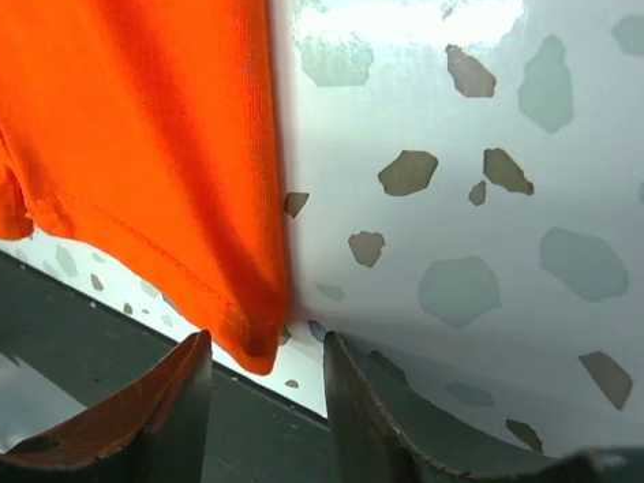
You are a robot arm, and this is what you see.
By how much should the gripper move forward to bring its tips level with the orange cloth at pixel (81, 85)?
5.2 cm
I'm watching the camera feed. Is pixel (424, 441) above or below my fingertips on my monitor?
below
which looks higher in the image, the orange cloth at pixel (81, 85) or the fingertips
the orange cloth at pixel (81, 85)
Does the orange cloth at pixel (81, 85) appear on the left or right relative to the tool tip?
left
